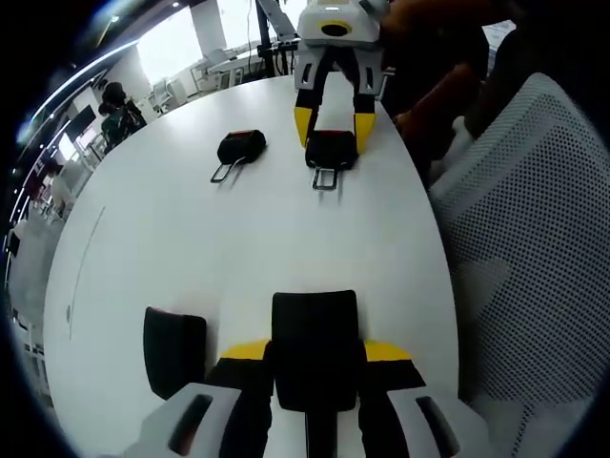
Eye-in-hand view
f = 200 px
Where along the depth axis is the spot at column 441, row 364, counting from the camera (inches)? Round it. ~4 in
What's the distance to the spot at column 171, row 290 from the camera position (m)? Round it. ~0.15 m
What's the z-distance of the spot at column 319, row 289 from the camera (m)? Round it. ~0.14 m
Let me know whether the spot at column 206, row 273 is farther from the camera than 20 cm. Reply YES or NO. NO
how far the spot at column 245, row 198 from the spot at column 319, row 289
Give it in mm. ~117 mm
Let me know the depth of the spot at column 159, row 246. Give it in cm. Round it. ~17 cm
